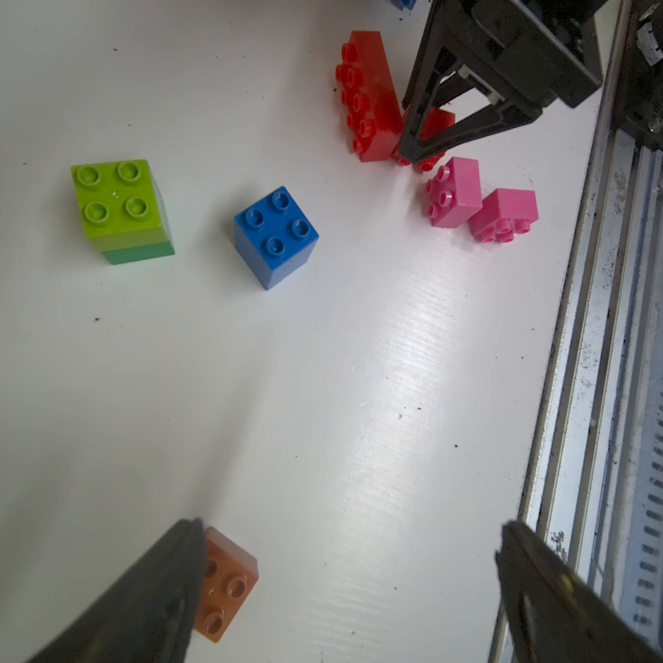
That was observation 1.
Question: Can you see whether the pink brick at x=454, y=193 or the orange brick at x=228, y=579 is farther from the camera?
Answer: Of the pair the pink brick at x=454, y=193 and the orange brick at x=228, y=579, the one farther out is the pink brick.

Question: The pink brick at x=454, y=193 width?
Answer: The estimated width of the pink brick at x=454, y=193 is 3.6 cm.

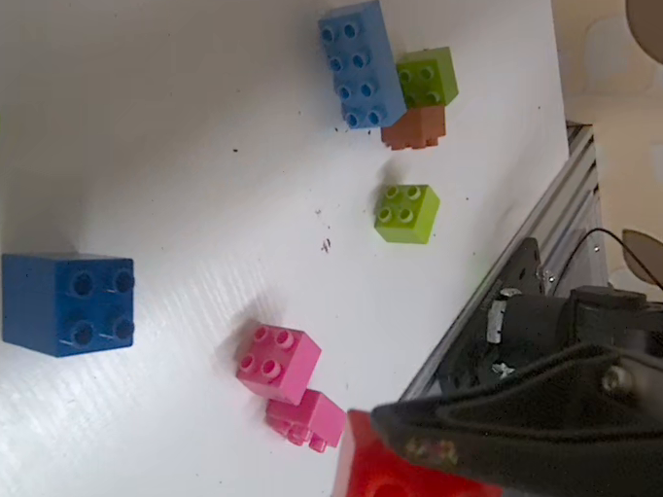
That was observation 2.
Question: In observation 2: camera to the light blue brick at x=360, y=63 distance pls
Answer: The picture puts the light blue brick at x=360, y=63 at a depth of 37.0 cm.

